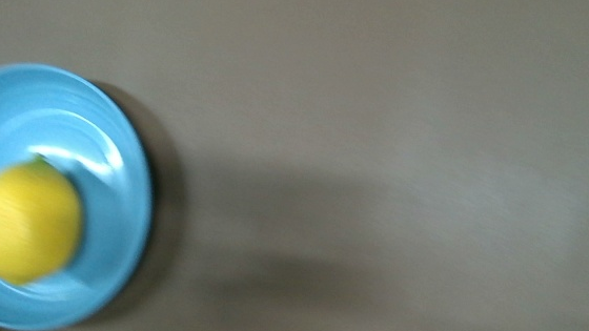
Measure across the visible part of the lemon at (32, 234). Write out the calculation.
Real size: about 8.8 cm
Edge pixels: (32, 158), (32, 282)
Size in the image = 282 - 158 = 124 px
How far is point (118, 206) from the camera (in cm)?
31.3
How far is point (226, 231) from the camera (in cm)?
31.1
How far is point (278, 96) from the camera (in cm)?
30.5
